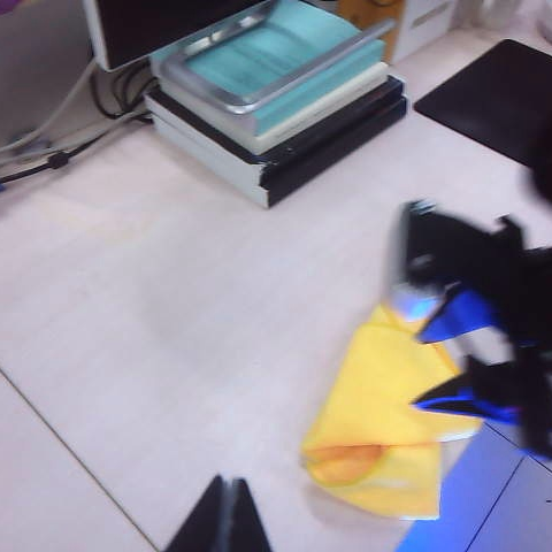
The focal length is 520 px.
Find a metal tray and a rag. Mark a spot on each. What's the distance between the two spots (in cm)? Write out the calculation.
Metal tray: at (282, 59), depth ~ 64.8 cm
Rag: at (385, 427), depth ~ 42.1 cm
Offset in the image plane ~ 39.9 cm
Depth offset = 64.8 - 42.1 = 22.7 cm
Total distance = sqrt(offset in the image plane**2 + depth offset**2) = sqrt(39.9**2 + 22.7**2) = 45.9 cm
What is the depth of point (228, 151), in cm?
60.8
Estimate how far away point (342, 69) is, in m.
0.66
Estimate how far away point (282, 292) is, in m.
0.54
